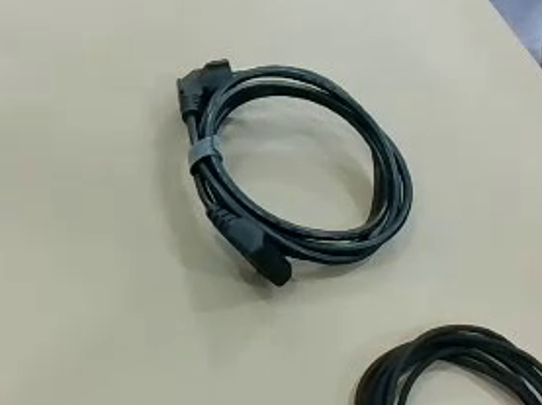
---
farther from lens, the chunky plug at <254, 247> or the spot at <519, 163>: the spot at <519, 163>
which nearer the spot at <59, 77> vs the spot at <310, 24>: the spot at <59, 77>
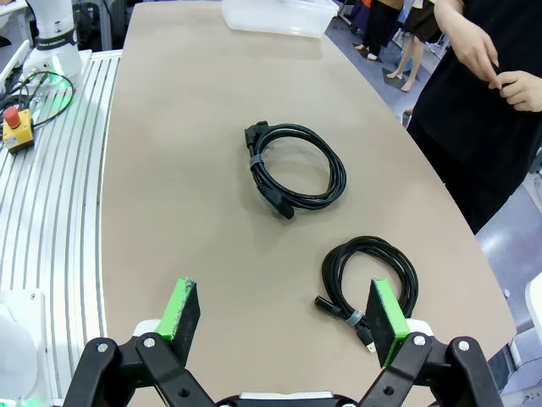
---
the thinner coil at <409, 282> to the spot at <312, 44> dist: 70.9 centimeters
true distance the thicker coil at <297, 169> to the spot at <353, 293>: 20.9 centimeters
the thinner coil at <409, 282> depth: 37.9 centimeters
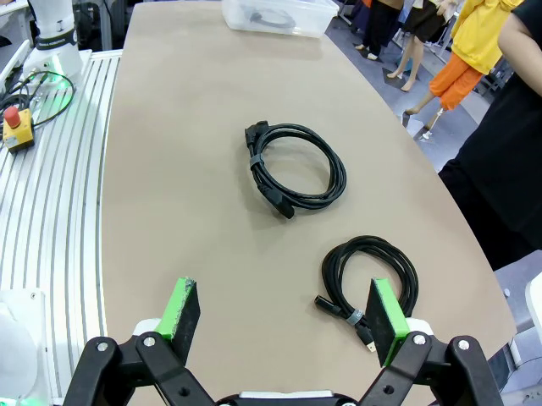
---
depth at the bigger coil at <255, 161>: 41.5 centimeters
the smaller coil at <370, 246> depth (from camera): 40.5 centimeters
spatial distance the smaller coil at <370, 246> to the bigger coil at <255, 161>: 19.6 centimeters
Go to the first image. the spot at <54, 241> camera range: 39.6 centimeters
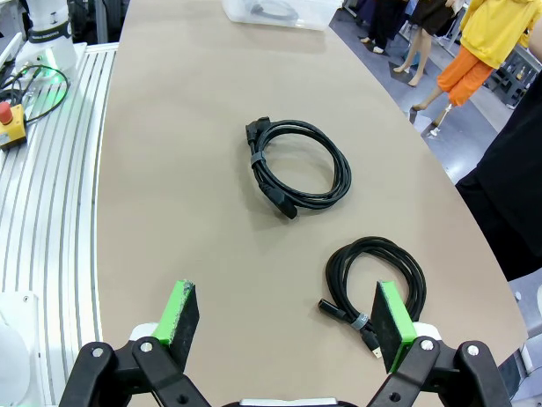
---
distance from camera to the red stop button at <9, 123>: 51.6 centimeters
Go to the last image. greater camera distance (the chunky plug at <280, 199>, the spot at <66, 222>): the spot at <66, 222>
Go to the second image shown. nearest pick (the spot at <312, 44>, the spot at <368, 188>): the spot at <368, 188>
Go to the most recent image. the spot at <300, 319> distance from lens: 33.7 centimeters
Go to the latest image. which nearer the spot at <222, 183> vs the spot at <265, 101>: the spot at <222, 183>
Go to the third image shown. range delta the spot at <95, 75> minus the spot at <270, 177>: 34.4 centimeters
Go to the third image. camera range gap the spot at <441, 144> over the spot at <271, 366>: 206.5 centimeters
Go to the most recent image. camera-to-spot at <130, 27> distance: 65.7 centimeters
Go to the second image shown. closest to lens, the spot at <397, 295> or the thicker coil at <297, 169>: the spot at <397, 295>
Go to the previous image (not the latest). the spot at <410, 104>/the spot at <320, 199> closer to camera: the spot at <320, 199>
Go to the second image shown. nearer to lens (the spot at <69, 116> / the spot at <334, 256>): the spot at <334, 256>
